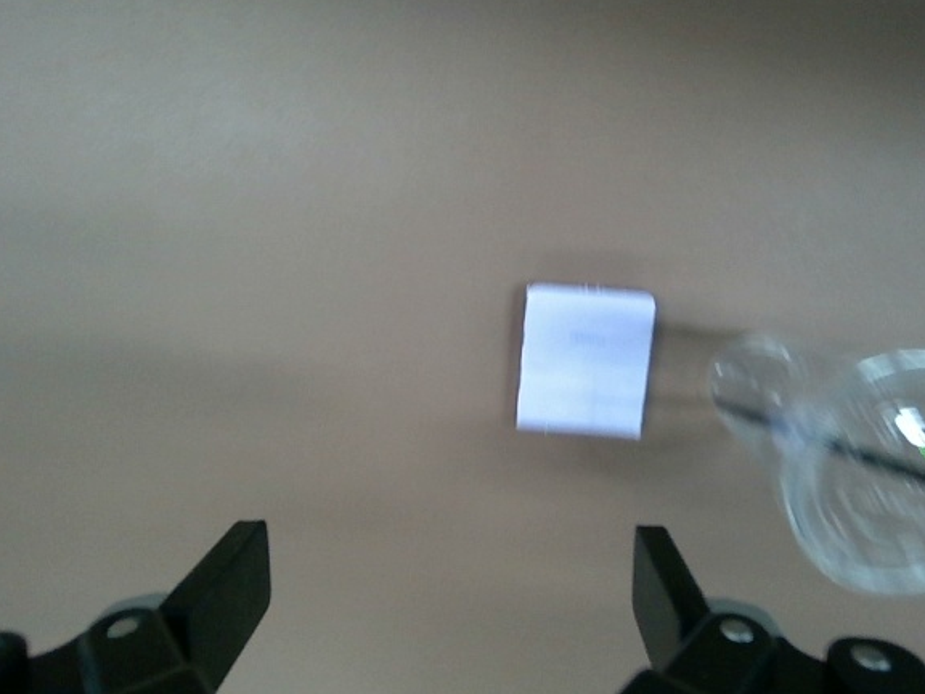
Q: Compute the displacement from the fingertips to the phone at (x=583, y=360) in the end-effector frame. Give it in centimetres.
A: 6.3 right, 0.9 up, 20.5 forward
